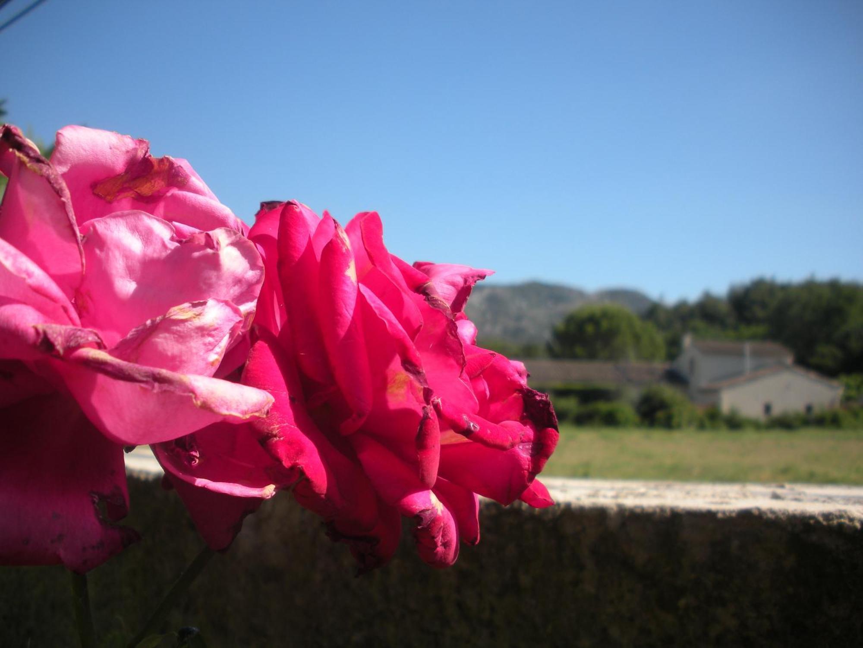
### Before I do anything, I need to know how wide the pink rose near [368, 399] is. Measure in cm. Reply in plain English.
I'd put it at 9.8 cm.

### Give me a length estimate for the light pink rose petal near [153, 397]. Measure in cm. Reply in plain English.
5.6 cm end to end.

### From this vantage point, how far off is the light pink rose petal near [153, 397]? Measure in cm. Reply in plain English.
Around 25.9 cm.

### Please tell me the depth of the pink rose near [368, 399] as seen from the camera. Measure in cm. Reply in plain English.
I'd say 26.0 cm.

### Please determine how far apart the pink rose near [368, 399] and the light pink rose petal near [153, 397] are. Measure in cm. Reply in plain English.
I'd say 5.6 cm.

